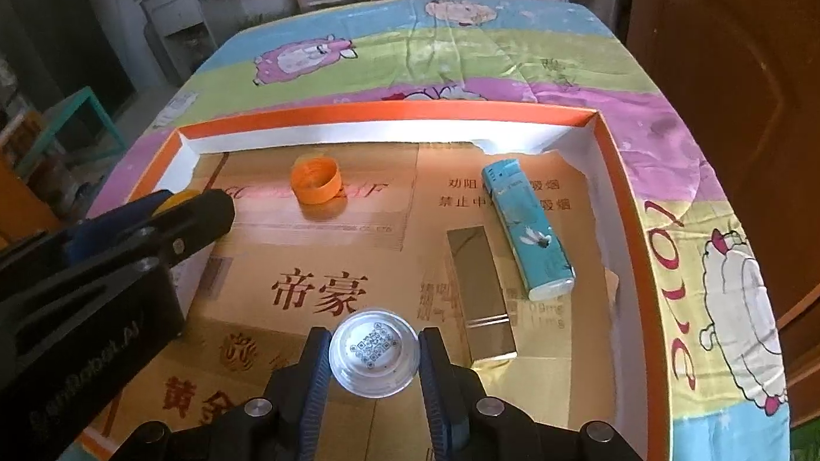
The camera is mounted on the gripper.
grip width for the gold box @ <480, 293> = 0.017 meters
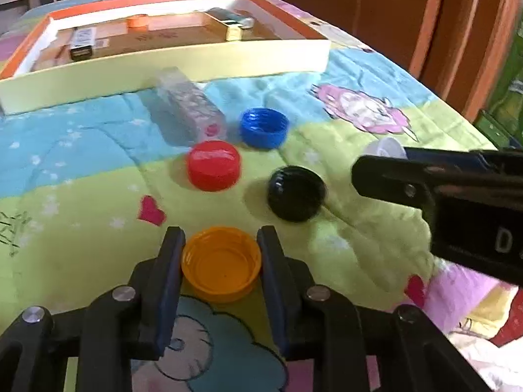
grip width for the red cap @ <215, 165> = 0.029 meters
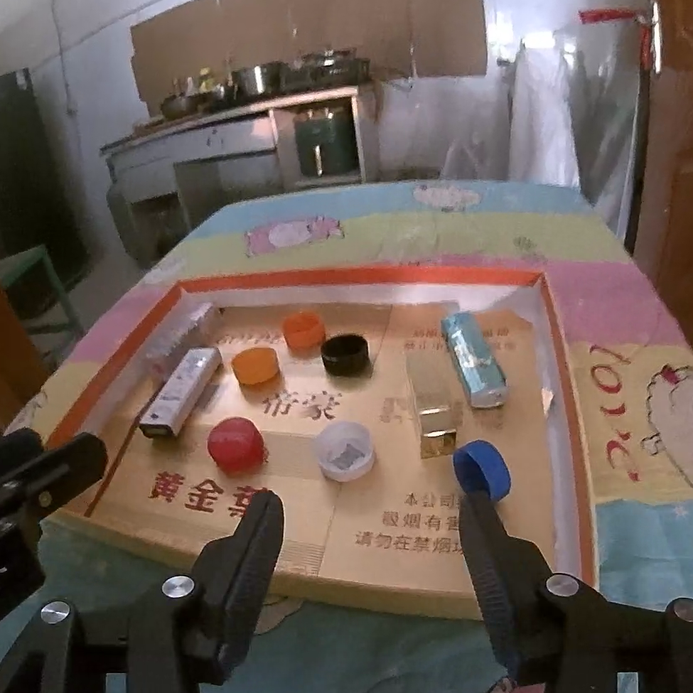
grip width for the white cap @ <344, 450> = 0.029 meters
